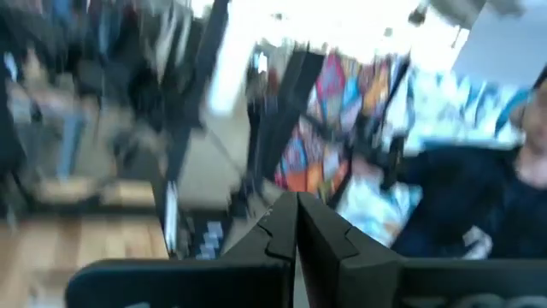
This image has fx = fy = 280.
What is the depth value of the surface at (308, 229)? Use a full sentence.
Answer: In this image, the depth of the surface at (308, 229) is roughly 0.08 m.
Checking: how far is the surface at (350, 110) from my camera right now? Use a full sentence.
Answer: Judging by eye, the surface at (350, 110) is 2.60 m from the camera.
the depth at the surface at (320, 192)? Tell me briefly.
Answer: The depth of the surface at (320, 192) is 2.59 m.
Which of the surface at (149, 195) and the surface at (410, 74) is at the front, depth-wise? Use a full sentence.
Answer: Between the surface at (410, 74) and the surface at (149, 195), the nearer to the camera turns out to be the surface at (149, 195).
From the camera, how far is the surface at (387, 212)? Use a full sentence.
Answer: Seen from the camera, the surface at (387, 212) lies at a depth of 2.13 m.
